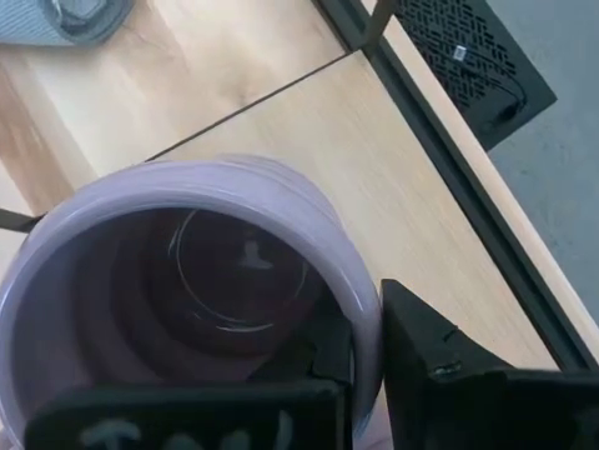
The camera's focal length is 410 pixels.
Operator: Estimate how far from the lens the spot at (575, 135) is. A rough figure will do.
Robot: 1176 mm
Operator: What is the distance between the camera and the spot at (242, 291)? A rough figure will do.
Robot: 142 mm
Operator: the depth at the spot at (151, 309)? A rough figure will do.
Robot: 134 mm
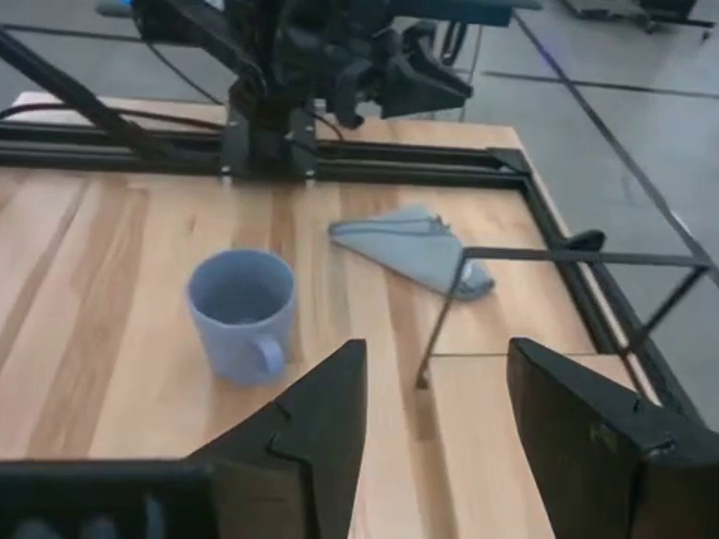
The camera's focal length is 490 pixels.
Operator: Estimate how far from the lens the spot at (620, 241) is. A rough figure will do.
Robot: 2040 mm
Operator: What is the distance between the camera and the spot at (196, 280)? A rough figure will do.
Robot: 414 mm
Operator: the depth at the spot at (153, 324)? A rough figure will do.
Robot: 490 mm
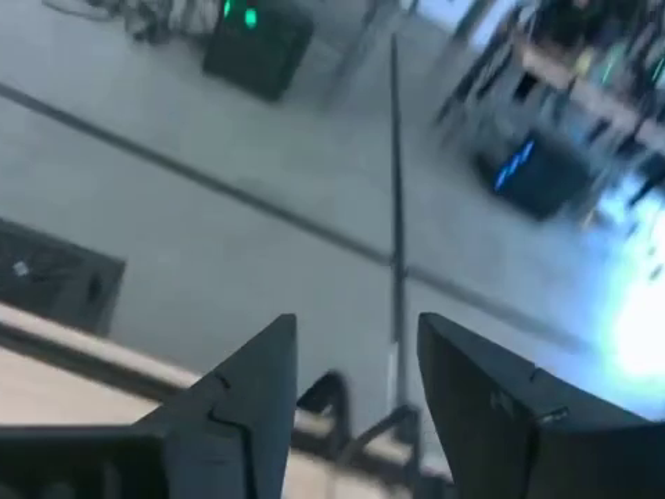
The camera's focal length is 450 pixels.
Operator: Estimate how far from the lens the spot at (295, 128) is. A rough figure will do.
Robot: 2595 mm
Operator: What is the distance between the camera and the spot at (90, 63)? A rough figure will do.
Robot: 2118 mm
Operator: the depth at the spot at (38, 183)? A rough figure will do.
Robot: 1530 mm
